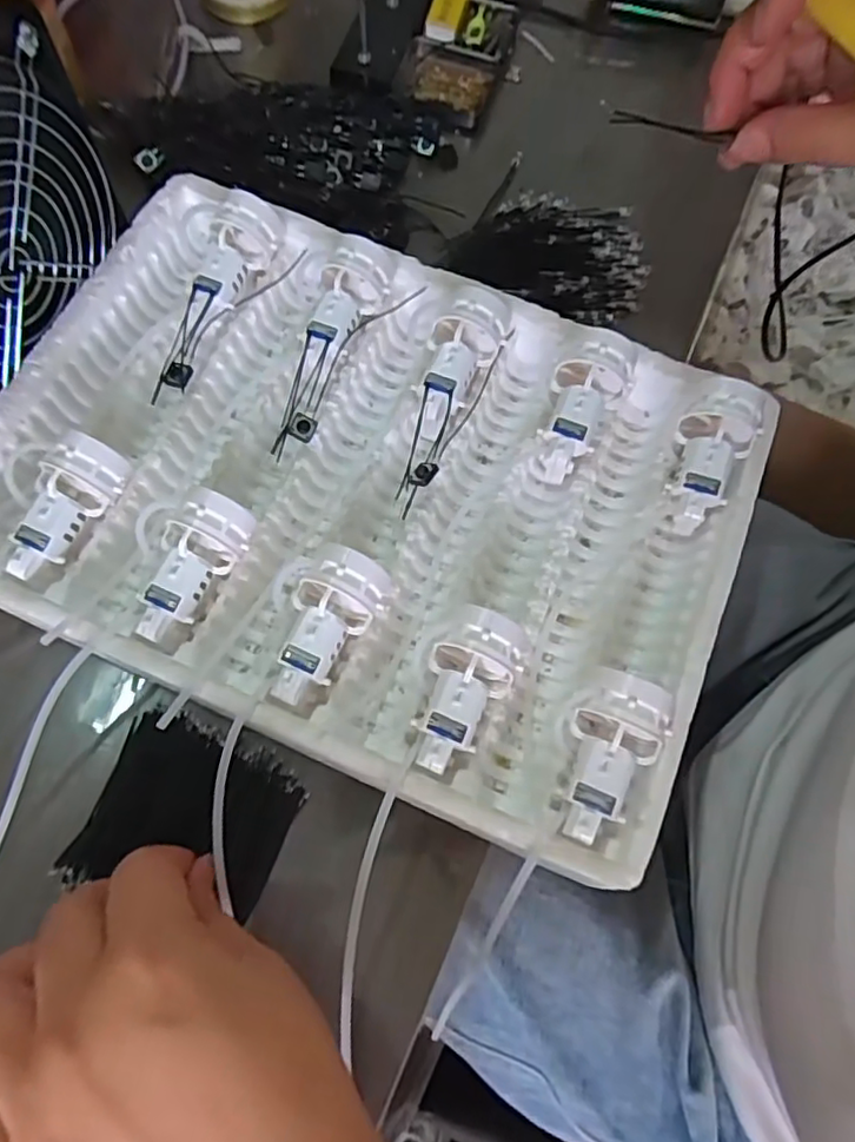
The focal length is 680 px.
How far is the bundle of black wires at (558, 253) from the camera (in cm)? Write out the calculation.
Edge pixels: (451, 243), (639, 306)
Actual size ≈ 11.9 cm
Size in pixels = √((639 − 451)² + (306 − 243)²) = 198 px
Depth = focal length × actual size ÷ size in pixels = 680 × 11.9 ÷ 198 = 40.9 cm
